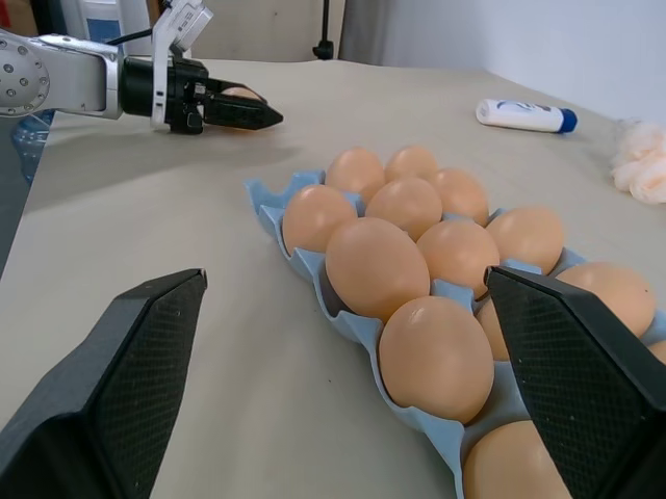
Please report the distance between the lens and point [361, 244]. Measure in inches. 7.2 inches
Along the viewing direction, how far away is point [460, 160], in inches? 16.9 inches
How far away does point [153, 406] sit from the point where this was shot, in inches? 2.8 inches
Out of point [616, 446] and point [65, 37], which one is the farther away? Point [65, 37]
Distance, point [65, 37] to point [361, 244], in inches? 12.8 inches
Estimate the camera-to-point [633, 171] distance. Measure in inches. 15.9 inches
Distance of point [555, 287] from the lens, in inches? 3.2 inches
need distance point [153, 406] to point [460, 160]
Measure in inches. 16.3 inches
